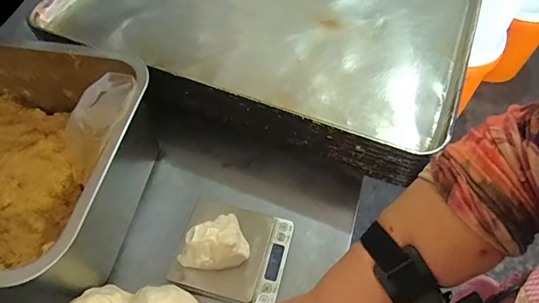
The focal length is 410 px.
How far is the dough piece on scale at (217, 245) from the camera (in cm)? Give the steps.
Edges: (177, 255), (249, 255)
Real size: about 7.9 cm
Size in the image = 249 - 177 = 72 px
Depth = focal length * real size / size in the image = 410 * 7.9 / 72 = 45.0 cm
